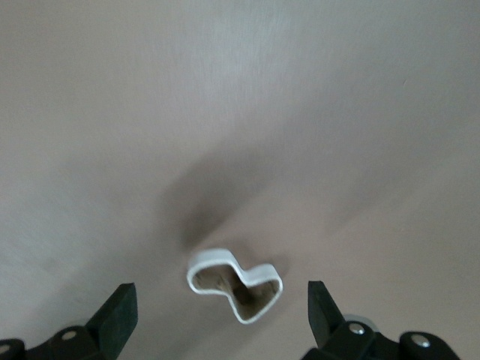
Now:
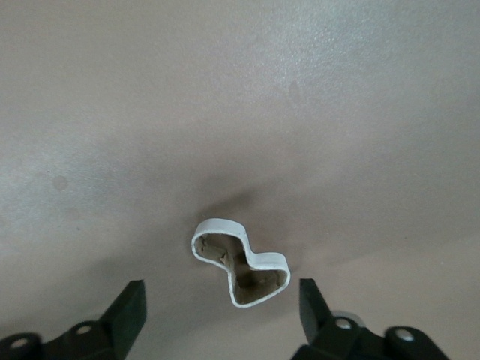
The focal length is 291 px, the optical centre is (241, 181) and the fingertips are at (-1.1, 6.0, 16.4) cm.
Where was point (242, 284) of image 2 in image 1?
[242, 300]
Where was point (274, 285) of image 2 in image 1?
[270, 293]
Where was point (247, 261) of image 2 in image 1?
[241, 280]
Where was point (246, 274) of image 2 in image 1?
[243, 290]
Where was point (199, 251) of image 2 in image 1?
[196, 286]
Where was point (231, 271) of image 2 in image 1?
[230, 293]
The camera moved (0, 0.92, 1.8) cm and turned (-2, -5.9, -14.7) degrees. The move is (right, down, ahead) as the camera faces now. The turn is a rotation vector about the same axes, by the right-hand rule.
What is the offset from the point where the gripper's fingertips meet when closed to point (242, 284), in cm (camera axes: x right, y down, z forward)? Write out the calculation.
In image 1: (242, 300)
Lens distortion: small
Without the rotation = (242, 300) rotated by (2, 5.9, 14.7) degrees = (243, 289)
Parallax in y = 289 − 284 = 5 px, too small to triangulate
Depth by eye ≈ 18.4 cm
Right of the camera = (x − centre x) × depth / focal length = (242 − 241) × 18.4 / 291 = 0.1 cm
Down from the camera = (y − centre y) × depth / focal length = (284 − 181) × 18.4 / 291 = 6.5 cm
Offset = (right, down, depth) − fingertips = (0.1, 6.5, 18.4) − (-1.1, 6.0, 16.4) = (1.2, 0.5, 2.0) cm
If I closed now, would that point be between the fingertips? no
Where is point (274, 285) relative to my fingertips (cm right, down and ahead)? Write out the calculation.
In image 1: (270, 293)
Lens distortion: small
Without the rotation = (270, 293) rotated by (2, 5.9, 14.7) degrees = (272, 290)
Parallax in y = 290 − 285 = 5 px, too small to triangulate
Depth by eye ≈ 17.7 cm
Right of the camera = (x − centre x) × depth / focal length = (274 − 241) × 17.7 / 291 = 2.0 cm
Down from the camera = (y − centre y) × depth / focal length = (285 − 181) × 17.7 / 291 = 6.3 cm
Offset = (right, down, depth) − fingertips = (2.0, 6.3, 17.7) − (-1.1, 6.0, 16.4) = (3.1, 0.3, 1.3) cm
If I closed now, would that point be between the fingertips? maybe
